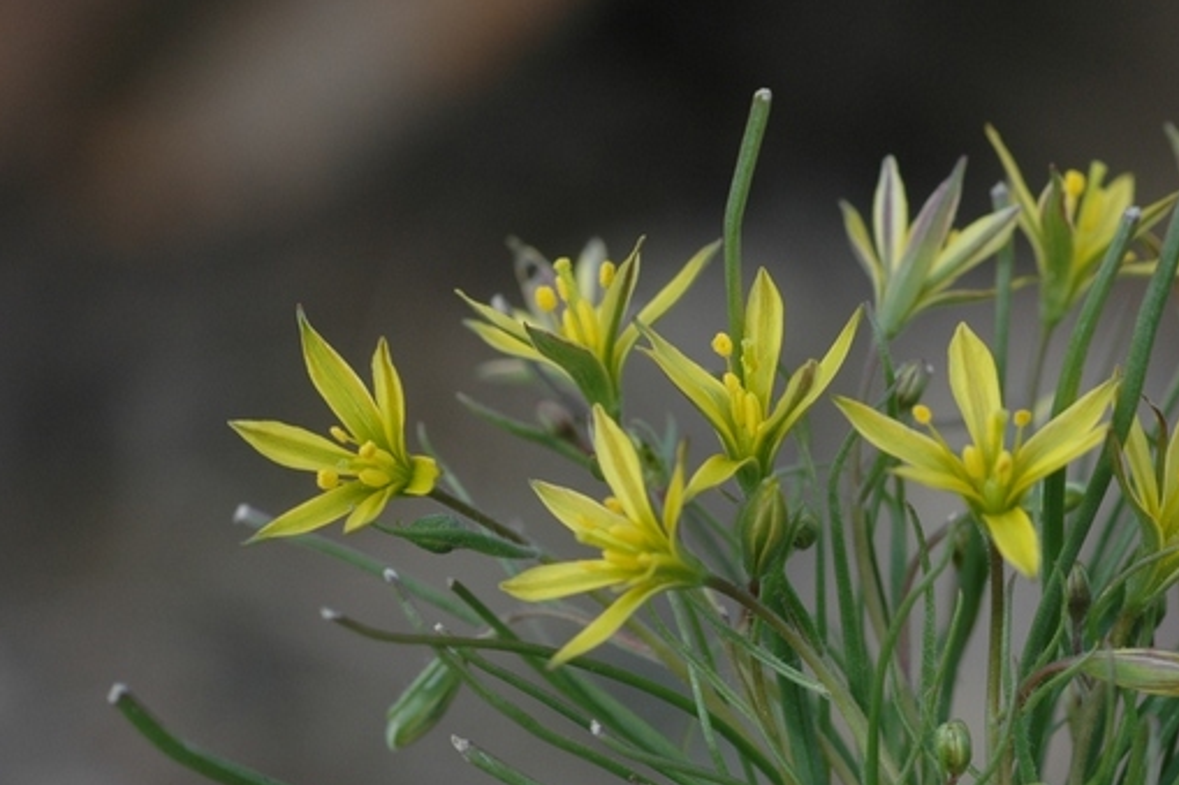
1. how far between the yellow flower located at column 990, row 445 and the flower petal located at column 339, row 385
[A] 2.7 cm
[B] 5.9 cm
[B]
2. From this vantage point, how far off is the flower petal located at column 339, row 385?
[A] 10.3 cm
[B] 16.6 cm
[B]
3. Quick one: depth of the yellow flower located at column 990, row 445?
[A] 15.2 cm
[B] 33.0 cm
[A]
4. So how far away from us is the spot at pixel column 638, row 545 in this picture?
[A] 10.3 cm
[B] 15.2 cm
[B]
